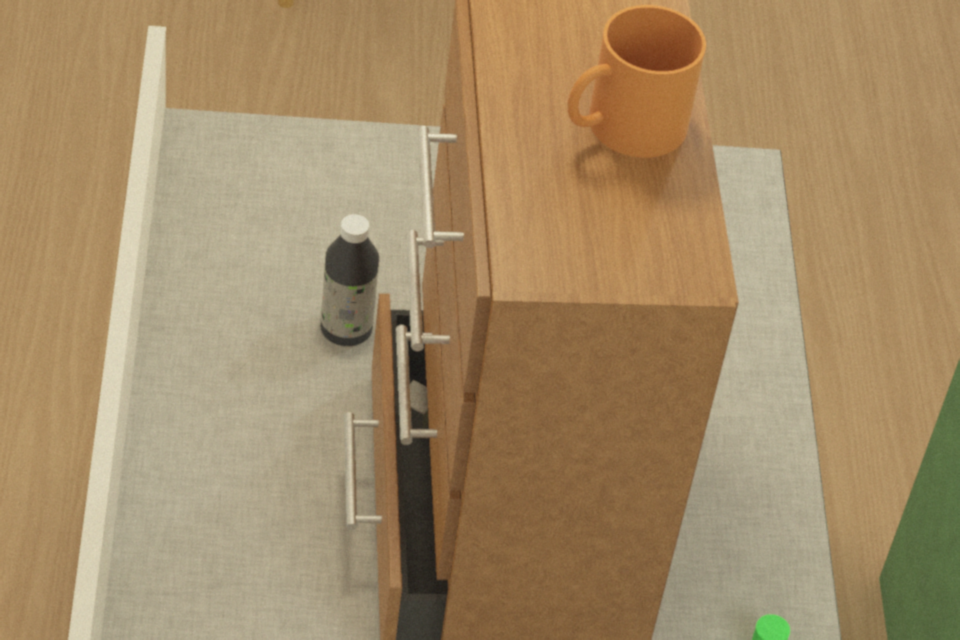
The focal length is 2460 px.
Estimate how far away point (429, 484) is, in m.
2.609
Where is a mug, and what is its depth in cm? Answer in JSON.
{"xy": [637, 95], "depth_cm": 212.5}
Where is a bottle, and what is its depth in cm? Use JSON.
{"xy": [350, 284], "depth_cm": 267.1}
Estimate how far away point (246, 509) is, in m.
2.580
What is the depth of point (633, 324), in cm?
207.6
